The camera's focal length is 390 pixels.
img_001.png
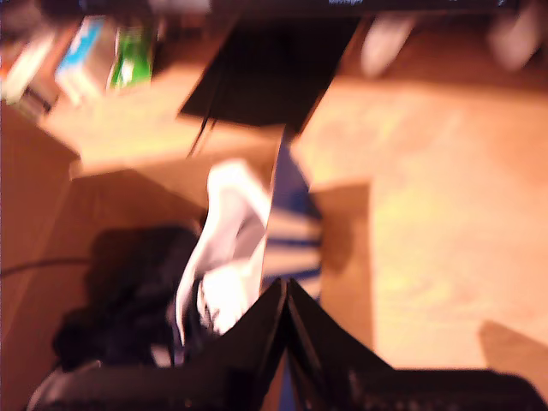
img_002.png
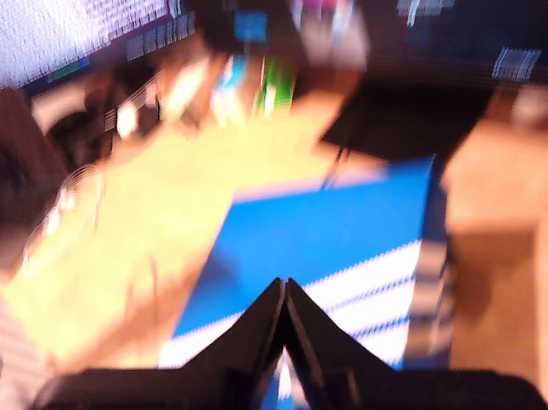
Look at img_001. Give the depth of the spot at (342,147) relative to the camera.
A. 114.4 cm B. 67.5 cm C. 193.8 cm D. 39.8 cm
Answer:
D. 39.8 cm
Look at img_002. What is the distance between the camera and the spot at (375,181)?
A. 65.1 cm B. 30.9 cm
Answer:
B. 30.9 cm
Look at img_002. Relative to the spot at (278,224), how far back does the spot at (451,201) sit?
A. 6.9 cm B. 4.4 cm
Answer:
A. 6.9 cm
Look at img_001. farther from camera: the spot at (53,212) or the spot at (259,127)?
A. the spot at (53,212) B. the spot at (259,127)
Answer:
B. the spot at (259,127)
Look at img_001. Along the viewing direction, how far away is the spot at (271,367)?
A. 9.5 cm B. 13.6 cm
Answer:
A. 9.5 cm
